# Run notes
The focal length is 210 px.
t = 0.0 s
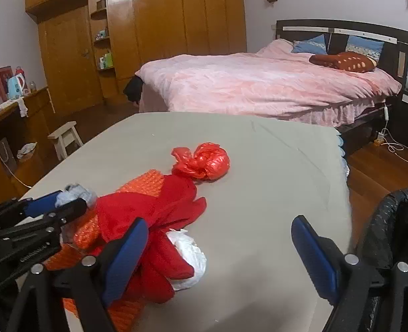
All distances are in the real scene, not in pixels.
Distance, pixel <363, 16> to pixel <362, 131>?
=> 58.0 inches
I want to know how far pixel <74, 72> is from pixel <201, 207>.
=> 148.7 inches
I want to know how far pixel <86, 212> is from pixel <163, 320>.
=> 5.1 inches
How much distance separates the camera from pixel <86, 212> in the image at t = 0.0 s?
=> 7.4 inches
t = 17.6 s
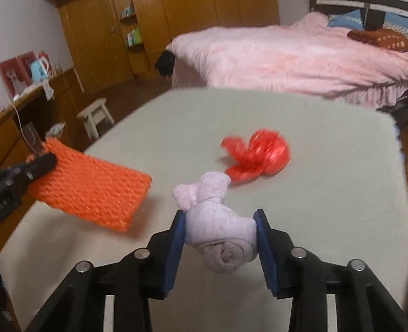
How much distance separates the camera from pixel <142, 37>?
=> 97.2 inches
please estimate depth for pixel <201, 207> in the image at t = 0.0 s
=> 9.5 inches
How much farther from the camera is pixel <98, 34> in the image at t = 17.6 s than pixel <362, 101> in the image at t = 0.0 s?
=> 66.3 inches
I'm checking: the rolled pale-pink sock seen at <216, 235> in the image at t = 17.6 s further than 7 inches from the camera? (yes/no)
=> No
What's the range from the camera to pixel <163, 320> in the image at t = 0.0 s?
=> 5.4 inches
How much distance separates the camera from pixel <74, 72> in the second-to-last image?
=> 108.8 inches
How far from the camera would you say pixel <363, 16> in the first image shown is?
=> 47.1 inches
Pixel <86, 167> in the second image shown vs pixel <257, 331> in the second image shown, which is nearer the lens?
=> Pixel <257, 331> in the second image shown
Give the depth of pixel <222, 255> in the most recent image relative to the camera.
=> 3.8 inches
